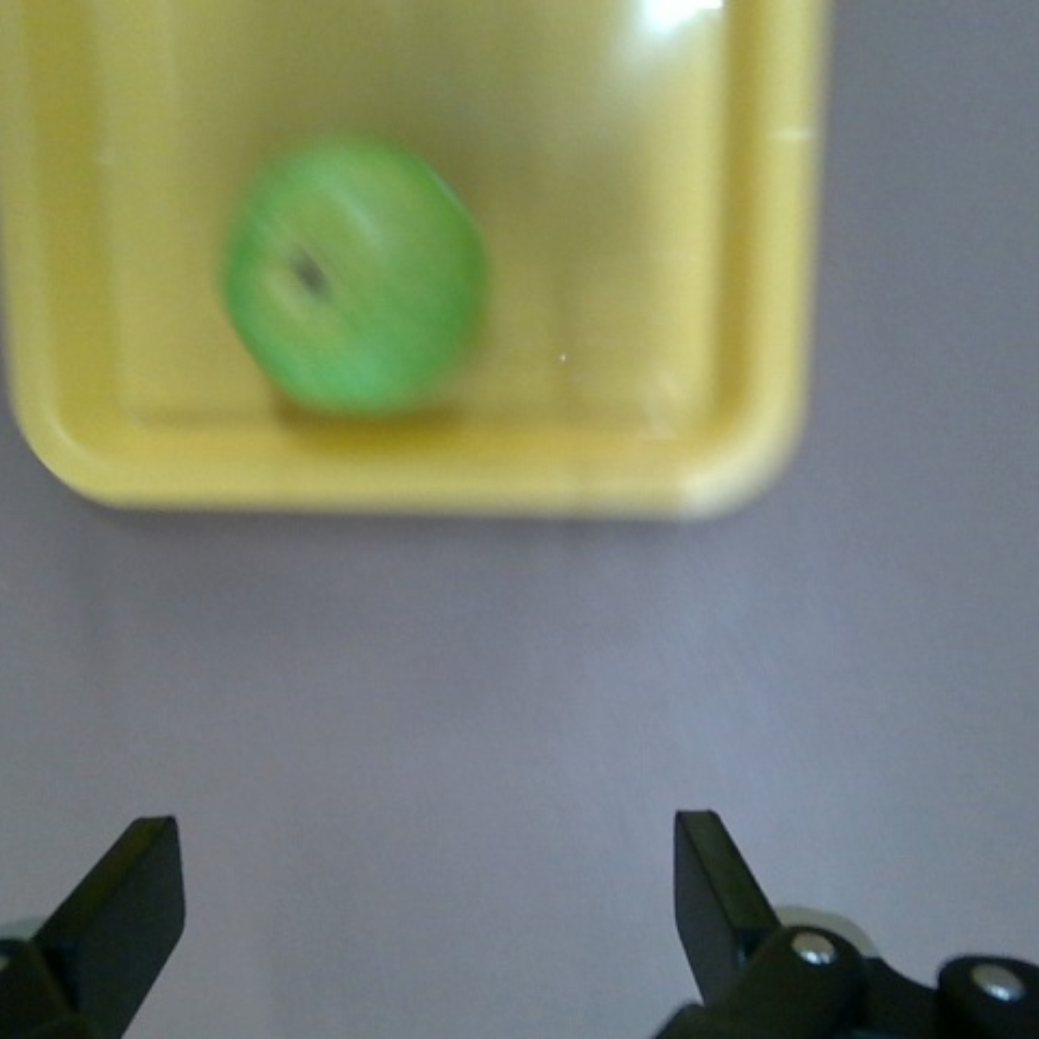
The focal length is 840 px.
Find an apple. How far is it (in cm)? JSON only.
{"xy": [356, 271], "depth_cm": 22.0}
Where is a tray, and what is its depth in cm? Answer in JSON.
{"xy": [624, 141], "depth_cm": 27.5}
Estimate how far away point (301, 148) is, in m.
0.289
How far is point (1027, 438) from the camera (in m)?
0.277
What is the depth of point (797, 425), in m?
0.286
